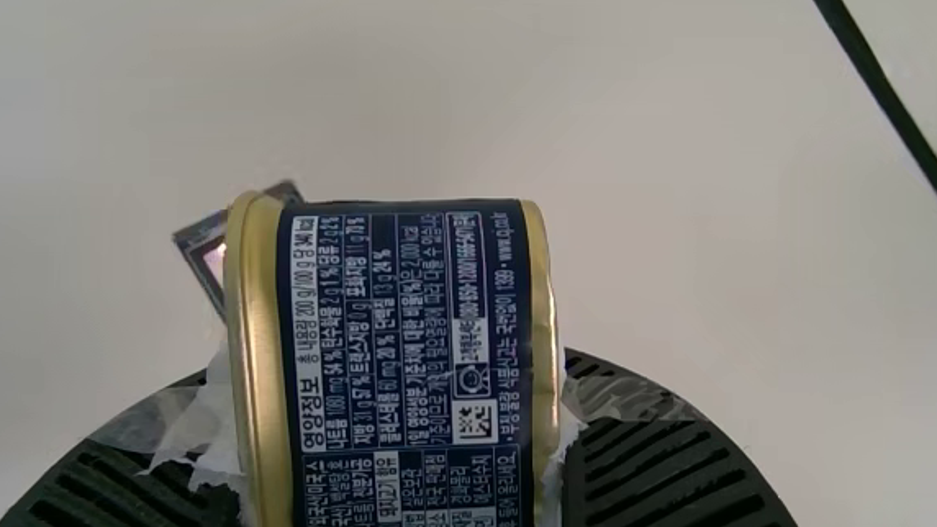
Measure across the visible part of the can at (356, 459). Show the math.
Actual size ≈ 4.7 cm
Opposite edges: (246, 469), (558, 443)
Size in the image = √((558 − 246)² + (469 − 443)²) = 313 px
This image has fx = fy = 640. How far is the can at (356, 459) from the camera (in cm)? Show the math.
Distance from the camera = focal length × actual size / size in the image = 640 × 4.7 / 313 = 9.6 cm
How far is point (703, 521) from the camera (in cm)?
8.5
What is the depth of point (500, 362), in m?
0.096
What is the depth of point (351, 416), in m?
0.095
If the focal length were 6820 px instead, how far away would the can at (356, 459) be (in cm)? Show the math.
Distance from the camera = focal length × actual size / size in the image = 6820 × 4.7 / 313 = 102.4 cm
